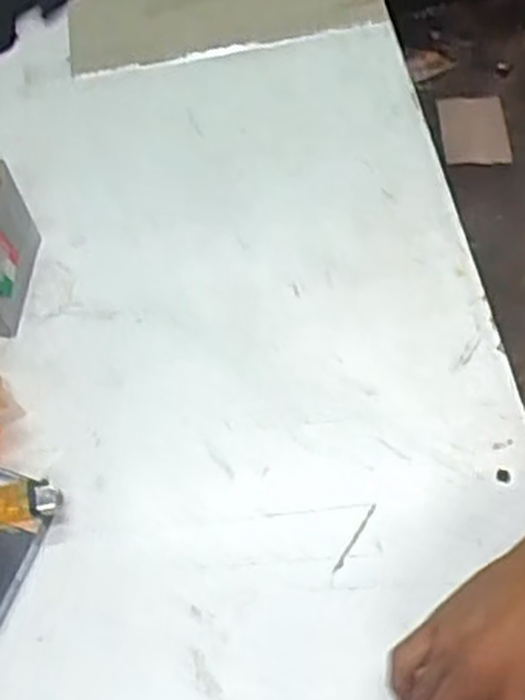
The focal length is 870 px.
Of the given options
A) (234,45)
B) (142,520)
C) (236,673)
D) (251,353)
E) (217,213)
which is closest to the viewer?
(236,673)

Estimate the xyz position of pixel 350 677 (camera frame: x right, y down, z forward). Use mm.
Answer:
(51, 191, 488)

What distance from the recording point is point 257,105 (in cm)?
77.5

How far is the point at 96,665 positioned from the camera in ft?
1.678

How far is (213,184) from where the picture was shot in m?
0.718

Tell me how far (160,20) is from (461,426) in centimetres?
53.8

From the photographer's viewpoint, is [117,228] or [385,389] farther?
[117,228]

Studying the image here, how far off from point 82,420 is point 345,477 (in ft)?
0.623

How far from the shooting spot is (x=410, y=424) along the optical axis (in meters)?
0.577

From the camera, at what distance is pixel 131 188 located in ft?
2.380

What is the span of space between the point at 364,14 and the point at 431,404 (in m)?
0.432

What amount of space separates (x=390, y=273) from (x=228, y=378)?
149mm

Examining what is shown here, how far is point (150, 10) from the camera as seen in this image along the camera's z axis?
0.893m

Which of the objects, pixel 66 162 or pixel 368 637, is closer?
pixel 368 637

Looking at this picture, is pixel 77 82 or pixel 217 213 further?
pixel 77 82

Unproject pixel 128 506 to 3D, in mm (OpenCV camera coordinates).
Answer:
(-88, 103, 568)

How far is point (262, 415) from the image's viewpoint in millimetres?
591

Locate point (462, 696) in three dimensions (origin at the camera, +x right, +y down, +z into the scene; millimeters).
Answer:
(86, 149, 358)

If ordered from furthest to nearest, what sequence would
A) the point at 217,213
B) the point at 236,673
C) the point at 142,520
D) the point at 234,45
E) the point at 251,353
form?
the point at 234,45 → the point at 217,213 → the point at 251,353 → the point at 142,520 → the point at 236,673

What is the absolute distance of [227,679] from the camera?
19.57 inches

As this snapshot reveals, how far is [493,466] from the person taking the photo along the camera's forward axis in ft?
1.820

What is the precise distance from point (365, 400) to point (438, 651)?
22.6 centimetres

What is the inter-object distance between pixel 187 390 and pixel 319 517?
0.134 metres
